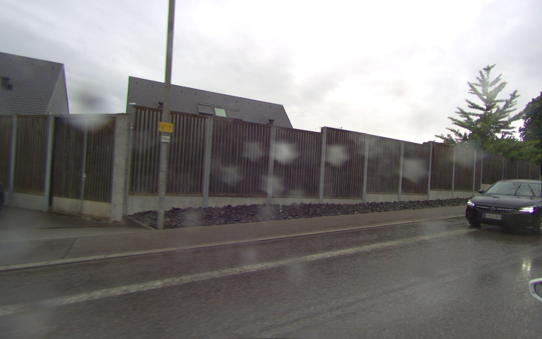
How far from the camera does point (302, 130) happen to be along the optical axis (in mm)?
10604

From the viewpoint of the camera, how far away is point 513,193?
26.1 ft

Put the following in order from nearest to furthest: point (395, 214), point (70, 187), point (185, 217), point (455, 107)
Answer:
1. point (185, 217)
2. point (70, 187)
3. point (395, 214)
4. point (455, 107)

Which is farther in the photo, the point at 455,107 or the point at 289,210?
the point at 455,107

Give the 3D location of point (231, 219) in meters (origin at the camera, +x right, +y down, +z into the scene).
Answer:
(-1.11, 1.22, 7.38)

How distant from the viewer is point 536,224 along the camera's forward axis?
7.61 m

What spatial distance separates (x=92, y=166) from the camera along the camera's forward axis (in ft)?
27.0

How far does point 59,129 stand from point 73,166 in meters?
1.25

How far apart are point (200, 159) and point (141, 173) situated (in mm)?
1727

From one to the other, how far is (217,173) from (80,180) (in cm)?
409

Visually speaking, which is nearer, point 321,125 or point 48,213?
point 48,213

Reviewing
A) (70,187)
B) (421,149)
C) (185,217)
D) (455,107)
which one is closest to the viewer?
(185,217)

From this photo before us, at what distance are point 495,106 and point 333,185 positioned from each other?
18040mm

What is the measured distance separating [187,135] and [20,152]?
5.69m

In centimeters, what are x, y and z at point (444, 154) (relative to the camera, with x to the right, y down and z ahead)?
(959, -91, 1555)

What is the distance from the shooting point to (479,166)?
1764 cm

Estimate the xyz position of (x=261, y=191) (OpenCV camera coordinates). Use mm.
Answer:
(-406, 676, 9895)

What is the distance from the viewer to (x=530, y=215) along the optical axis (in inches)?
301

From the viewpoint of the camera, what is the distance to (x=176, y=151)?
334 inches

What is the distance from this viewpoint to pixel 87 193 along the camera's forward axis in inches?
329

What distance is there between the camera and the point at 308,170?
10819 millimetres

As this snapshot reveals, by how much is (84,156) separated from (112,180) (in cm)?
147
